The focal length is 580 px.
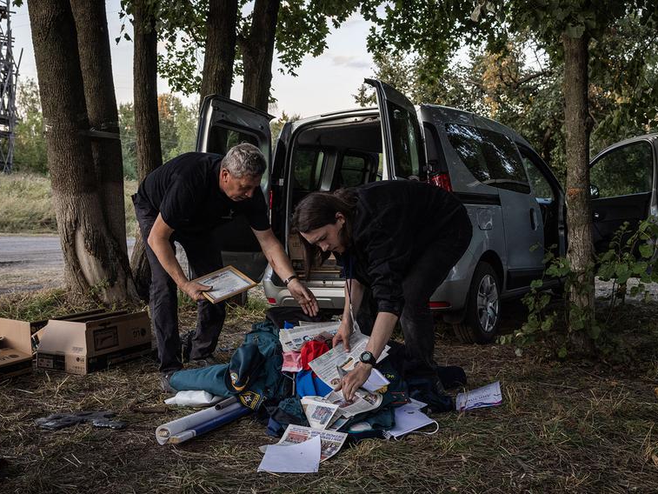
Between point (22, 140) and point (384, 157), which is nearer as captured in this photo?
point (384, 157)

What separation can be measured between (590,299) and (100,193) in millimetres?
4625

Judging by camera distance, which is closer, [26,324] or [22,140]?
[26,324]

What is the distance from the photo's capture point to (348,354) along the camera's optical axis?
3088mm

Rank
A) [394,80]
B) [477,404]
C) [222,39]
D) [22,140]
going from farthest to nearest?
[22,140], [394,80], [222,39], [477,404]

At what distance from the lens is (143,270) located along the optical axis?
6.56 meters

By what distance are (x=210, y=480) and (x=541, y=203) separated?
15.3 ft

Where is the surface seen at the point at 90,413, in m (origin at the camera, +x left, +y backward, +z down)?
(1.38, -3.40, 0.96)

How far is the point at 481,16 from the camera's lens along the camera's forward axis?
4.00m

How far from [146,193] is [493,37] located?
6.15 meters

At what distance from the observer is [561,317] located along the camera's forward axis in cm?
603

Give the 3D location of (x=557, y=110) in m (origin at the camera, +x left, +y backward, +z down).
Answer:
(-5.66, -14.29, -3.37)

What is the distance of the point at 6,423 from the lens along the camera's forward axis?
3281 millimetres

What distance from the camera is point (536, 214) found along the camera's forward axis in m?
5.55

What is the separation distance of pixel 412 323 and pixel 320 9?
6.94 m

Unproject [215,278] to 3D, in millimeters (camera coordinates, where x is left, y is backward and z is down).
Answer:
(732, -3758, 204)

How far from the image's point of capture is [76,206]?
18.5 feet

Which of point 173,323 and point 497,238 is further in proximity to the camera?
point 497,238

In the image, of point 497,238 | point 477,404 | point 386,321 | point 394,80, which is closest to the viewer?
point 386,321

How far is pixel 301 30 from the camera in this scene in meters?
9.91

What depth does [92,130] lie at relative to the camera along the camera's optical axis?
19.0 ft

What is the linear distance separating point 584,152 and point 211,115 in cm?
287

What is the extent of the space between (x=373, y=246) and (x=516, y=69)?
1450 cm
